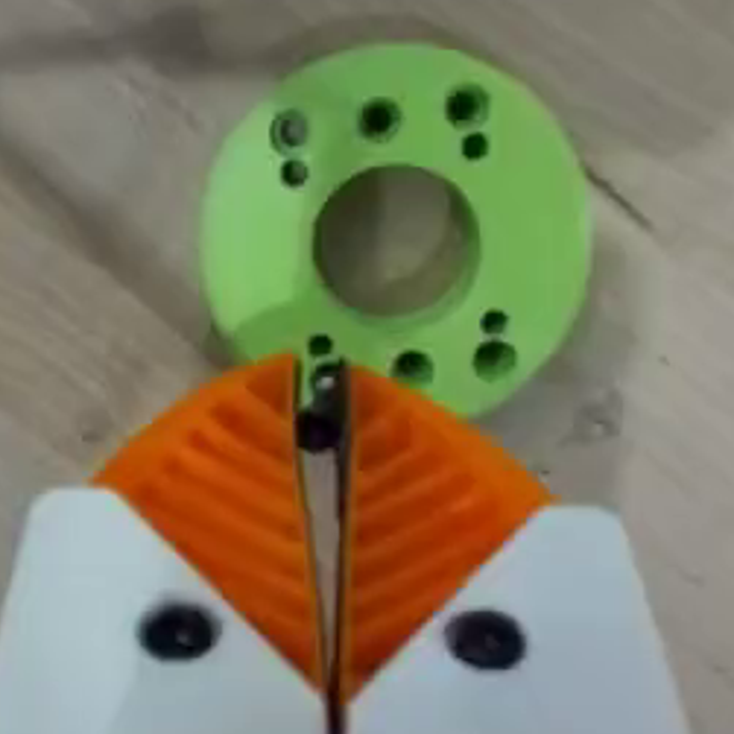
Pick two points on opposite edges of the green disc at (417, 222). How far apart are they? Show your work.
Real size ≈ 8.7 cm
Edges: (214, 170), (588, 266)
Apparent size = √((588 - 214)² + (266 - 170)²) = 386 px
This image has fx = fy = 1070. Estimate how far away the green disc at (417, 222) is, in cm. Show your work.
Distance from the camera = focal length · real size / apparent size = 1070 · 8.7 / 386 = 24.1 cm
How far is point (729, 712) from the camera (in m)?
0.293
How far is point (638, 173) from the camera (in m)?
0.256
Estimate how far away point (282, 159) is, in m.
0.237
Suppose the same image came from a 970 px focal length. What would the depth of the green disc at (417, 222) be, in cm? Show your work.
Distance from the camera = focal length · real size / apparent size = 970 · 8.7 / 386 = 21.9 cm
